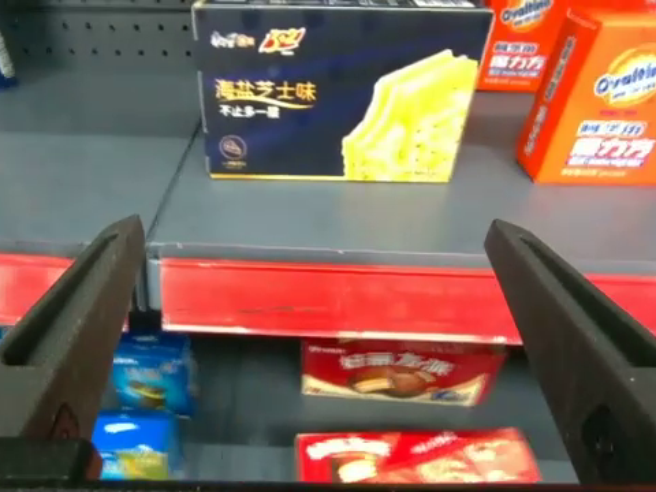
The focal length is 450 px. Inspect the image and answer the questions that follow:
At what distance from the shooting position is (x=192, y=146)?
35.2 centimetres

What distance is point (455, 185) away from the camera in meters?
0.33

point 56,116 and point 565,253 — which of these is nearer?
point 565,253

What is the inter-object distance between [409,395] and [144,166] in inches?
20.38

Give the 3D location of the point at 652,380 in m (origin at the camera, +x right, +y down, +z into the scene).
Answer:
(0.053, 0.022, 0.078)

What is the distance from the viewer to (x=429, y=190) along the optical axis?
32.3 centimetres

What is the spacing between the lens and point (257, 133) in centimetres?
30.4

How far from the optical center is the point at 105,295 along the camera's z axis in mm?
91

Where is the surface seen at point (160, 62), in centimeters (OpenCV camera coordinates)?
(-18.1, -19.9, 46.8)

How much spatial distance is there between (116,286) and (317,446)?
1.508 ft

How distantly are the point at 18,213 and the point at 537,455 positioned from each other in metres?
0.68

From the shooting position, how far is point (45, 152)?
325mm

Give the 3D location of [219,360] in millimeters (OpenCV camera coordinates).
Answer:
(-173, 181, 699)

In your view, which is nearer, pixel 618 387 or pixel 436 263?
pixel 618 387

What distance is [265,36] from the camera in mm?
266

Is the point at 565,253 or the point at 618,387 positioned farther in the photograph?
the point at 565,253

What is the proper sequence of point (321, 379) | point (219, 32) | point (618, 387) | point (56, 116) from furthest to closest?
point (321, 379) > point (56, 116) > point (219, 32) > point (618, 387)

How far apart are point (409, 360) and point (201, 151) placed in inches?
16.61

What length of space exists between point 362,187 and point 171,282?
0.481ft

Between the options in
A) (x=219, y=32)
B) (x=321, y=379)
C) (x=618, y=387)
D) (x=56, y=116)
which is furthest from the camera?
(x=321, y=379)

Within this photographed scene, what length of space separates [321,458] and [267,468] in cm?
14.2

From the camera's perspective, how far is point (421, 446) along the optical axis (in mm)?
511

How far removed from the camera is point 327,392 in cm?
67.5
